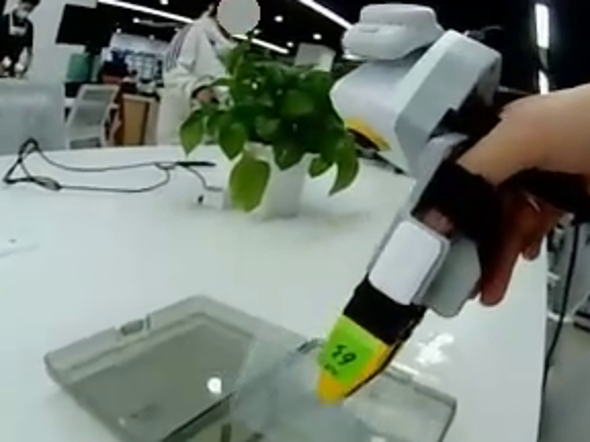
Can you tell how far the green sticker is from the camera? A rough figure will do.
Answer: 7 inches
